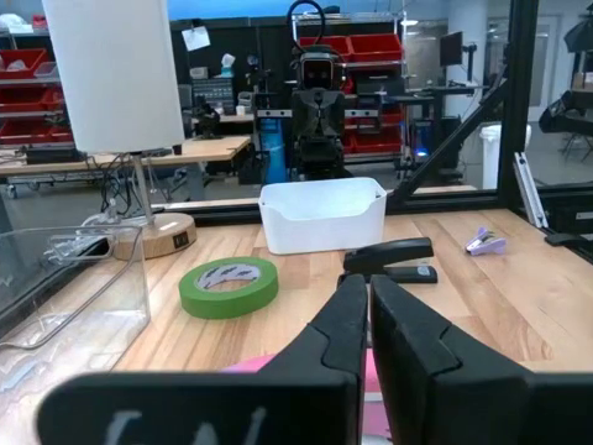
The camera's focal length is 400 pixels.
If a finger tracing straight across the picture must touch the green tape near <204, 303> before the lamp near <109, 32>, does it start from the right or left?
Right.

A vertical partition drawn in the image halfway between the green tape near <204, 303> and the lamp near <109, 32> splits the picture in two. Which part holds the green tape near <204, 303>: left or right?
Right.

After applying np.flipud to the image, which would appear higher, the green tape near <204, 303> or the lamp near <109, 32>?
The green tape.

